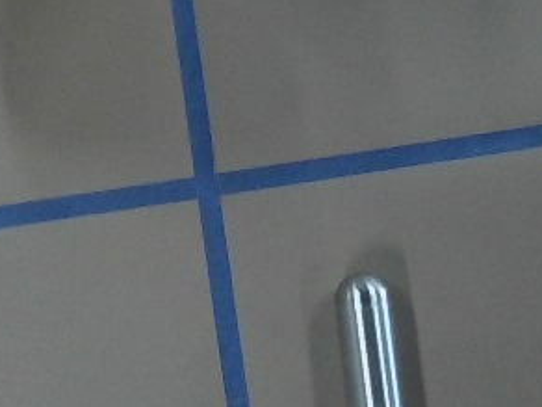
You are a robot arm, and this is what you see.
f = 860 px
> Distance between the spot at pixel column 361, row 216 and the spot at pixel column 164, row 51 please
Give it in inches. Digits only.
4.5
> From where this photo was taken, how far away is the spot at pixel column 90, row 281 in inches? Digits only.
14.7
> From where this photo was taken, how far away is the spot at pixel column 361, row 216 in inches? Digits only.
15.0
> Please determine how far apart the spot at pixel column 288, row 84 and the spot at pixel column 47, row 116 are. Give it in inches. Digits only.
4.2
